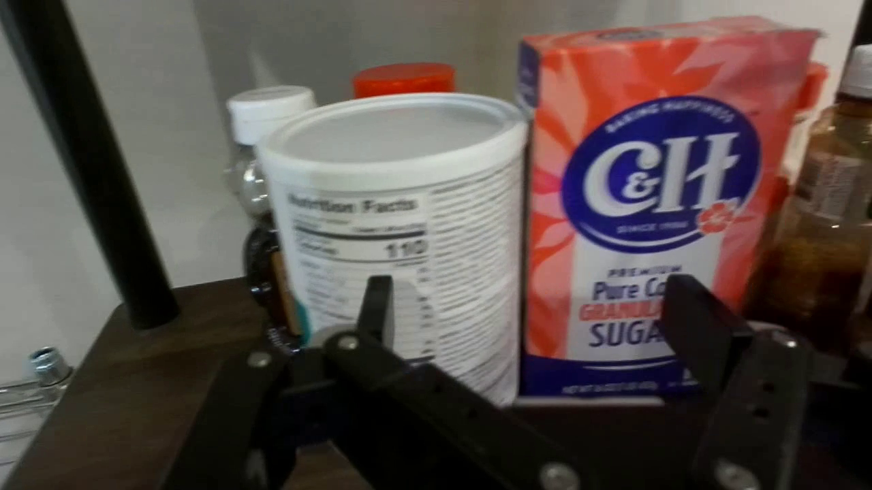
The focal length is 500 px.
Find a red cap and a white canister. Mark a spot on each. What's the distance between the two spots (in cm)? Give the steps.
Red cap: at (403, 79), depth ≈ 24.8 cm
White canister: at (409, 258), depth ≈ 16.6 cm
Gap in the image plane ≈ 8.7 cm
Depth gap = 24.8 - 16.6 = 8.2 cm
Straight-line distance = sqrt(gap in the image plane^2 + depth gap^2) = sqrt(8.7^2 + 8.2^2) = 12.0 cm
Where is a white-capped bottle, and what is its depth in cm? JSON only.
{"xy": [270, 112], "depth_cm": 22.4}
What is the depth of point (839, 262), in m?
0.266
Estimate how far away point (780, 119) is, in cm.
18.2
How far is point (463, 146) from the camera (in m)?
0.160
